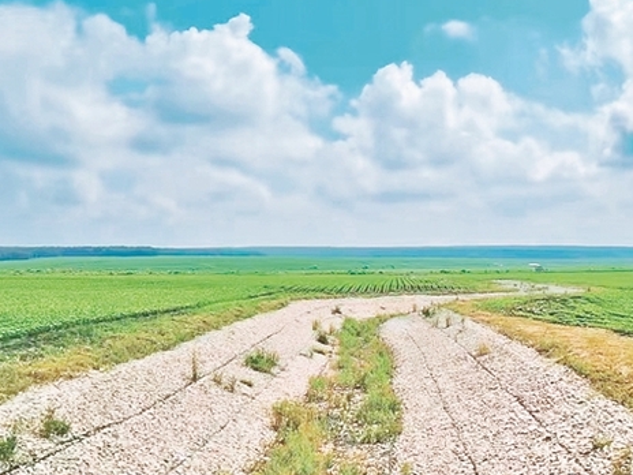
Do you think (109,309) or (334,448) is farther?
(109,309)

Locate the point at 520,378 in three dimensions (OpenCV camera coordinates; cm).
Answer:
(1019, 707, 3505)

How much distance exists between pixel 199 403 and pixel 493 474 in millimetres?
14077

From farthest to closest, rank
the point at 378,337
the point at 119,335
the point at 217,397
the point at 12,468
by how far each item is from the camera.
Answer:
the point at 378,337
the point at 119,335
the point at 217,397
the point at 12,468

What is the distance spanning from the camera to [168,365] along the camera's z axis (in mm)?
37680

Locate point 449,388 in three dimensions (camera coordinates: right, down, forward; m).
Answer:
(6.86, 7.76, 36.44)

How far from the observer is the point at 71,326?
49180 mm

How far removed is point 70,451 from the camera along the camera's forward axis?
77.9 feet

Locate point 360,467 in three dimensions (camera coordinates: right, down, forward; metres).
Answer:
(1.58, 8.06, 25.17)

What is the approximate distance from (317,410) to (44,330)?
69.5 ft

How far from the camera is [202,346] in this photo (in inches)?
1783

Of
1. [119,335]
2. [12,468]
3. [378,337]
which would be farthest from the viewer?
[378,337]

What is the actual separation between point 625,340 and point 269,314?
38.0 metres

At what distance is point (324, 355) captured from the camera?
5014cm

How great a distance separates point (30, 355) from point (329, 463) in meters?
18.7

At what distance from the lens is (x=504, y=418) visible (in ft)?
95.7

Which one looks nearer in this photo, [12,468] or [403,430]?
[12,468]

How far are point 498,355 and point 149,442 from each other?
74.9ft

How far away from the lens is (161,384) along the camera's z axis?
111ft

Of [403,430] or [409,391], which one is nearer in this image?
[403,430]

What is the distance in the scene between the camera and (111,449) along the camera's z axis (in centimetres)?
2481

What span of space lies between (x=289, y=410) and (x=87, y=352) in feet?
39.7

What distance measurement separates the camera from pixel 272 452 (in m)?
27.1
